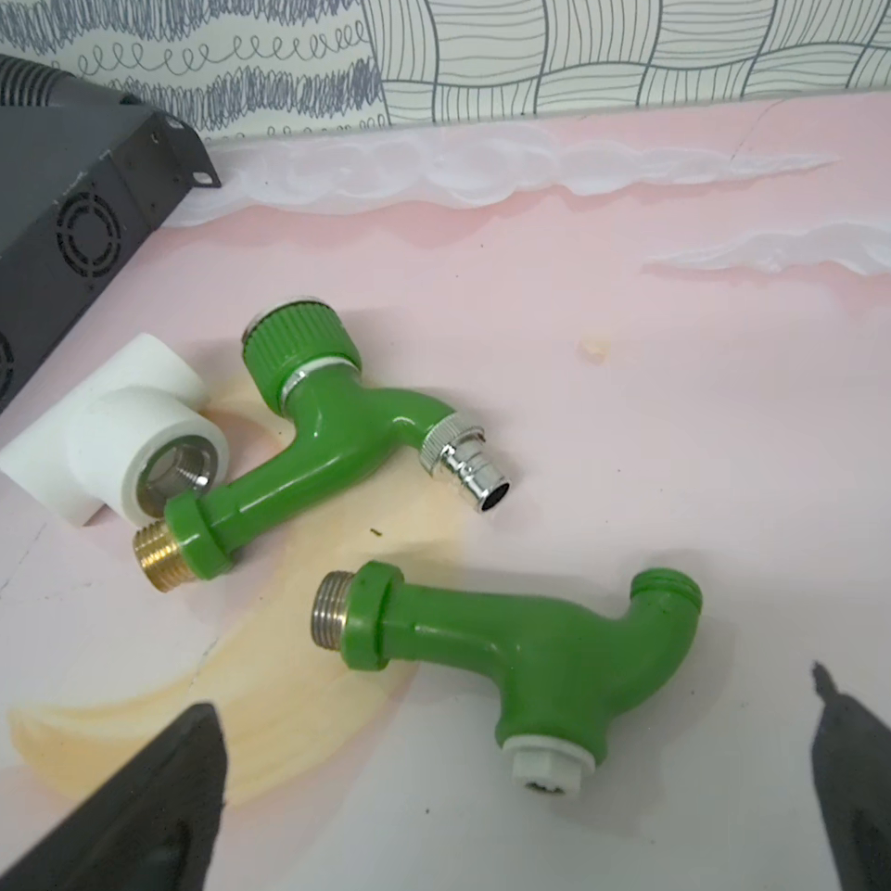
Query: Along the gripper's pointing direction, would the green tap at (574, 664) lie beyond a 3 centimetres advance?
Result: yes
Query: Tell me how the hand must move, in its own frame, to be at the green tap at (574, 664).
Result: 1.4 centimetres right, 4.3 centimetres down and 4.9 centimetres forward
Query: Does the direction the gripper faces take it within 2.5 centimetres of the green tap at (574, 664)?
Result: no
